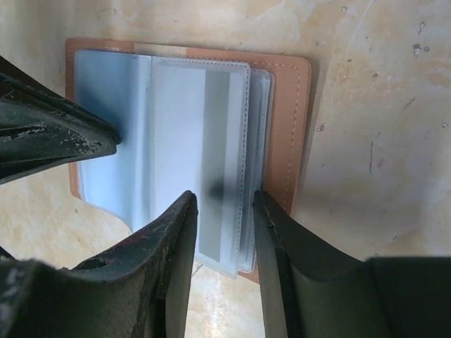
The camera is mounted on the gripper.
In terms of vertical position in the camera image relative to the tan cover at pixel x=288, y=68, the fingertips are further down.
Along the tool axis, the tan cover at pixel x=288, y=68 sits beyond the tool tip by 3.3 cm.
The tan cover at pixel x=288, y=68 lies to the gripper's right.
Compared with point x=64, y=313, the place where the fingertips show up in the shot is higher.
